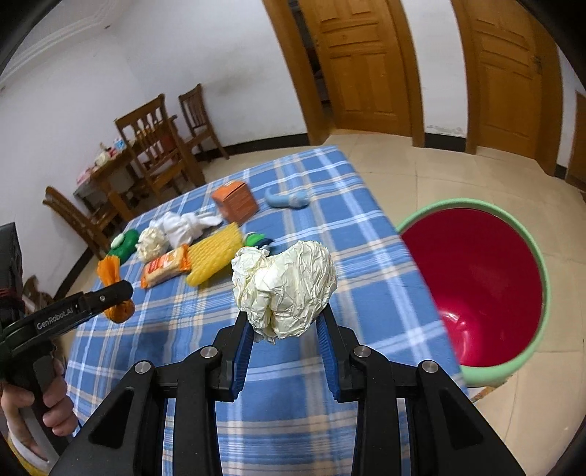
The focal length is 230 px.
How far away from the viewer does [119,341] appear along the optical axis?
23.3cm

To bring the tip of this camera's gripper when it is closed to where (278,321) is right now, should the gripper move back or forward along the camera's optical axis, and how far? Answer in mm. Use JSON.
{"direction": "back", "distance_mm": 32}

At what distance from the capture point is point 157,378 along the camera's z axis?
0.063 metres

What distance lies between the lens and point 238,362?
2.99 inches

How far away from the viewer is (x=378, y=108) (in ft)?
5.146

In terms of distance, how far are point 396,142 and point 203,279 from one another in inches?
73.34

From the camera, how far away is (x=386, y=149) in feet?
4.884

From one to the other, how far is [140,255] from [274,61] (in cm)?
185.1

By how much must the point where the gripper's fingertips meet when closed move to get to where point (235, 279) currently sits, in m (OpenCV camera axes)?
(-0.026, -0.022, -0.023)

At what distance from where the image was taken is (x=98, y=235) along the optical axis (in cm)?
123.6

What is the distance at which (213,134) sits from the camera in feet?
6.734

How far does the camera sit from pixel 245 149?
7.207ft

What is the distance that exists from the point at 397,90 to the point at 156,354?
205.5 cm

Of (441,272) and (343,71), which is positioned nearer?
(441,272)

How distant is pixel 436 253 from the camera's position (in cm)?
31.0

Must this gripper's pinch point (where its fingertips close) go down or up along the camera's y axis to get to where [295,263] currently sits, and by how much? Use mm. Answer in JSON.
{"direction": "up", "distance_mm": 30}

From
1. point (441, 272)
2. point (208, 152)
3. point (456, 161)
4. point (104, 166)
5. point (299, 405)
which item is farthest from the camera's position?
point (208, 152)

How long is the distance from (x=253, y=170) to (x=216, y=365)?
1.414 ft

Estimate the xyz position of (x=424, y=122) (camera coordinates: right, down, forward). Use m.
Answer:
(1.008, -0.947, 1.251)

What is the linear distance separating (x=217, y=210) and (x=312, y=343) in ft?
0.939

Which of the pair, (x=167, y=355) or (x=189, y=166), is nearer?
(x=167, y=355)

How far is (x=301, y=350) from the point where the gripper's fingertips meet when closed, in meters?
0.061

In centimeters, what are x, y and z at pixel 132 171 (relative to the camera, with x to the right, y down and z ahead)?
(-186.5, -94.6, 212.3)

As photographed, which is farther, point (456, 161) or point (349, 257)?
point (456, 161)

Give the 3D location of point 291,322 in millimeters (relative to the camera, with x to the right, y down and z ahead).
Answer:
(1, 32, 97)

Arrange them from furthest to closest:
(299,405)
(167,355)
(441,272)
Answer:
(441,272)
(167,355)
(299,405)

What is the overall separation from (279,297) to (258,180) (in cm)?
34.8
